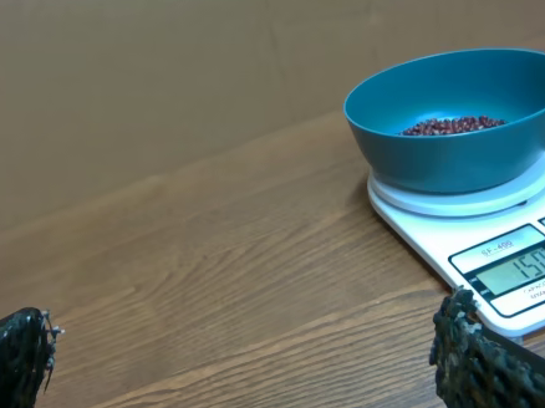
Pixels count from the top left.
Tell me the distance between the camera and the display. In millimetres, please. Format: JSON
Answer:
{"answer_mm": 264}
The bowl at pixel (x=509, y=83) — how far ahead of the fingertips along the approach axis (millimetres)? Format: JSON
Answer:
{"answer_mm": 290}
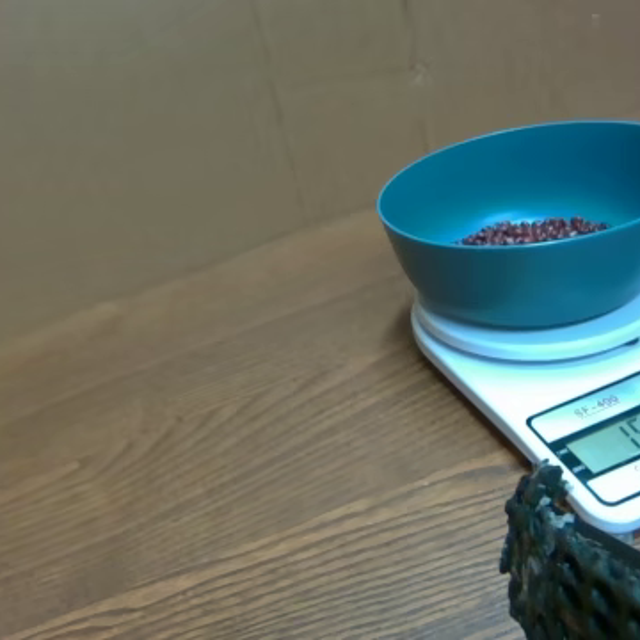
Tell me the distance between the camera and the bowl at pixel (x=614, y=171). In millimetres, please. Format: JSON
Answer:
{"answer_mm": 356}
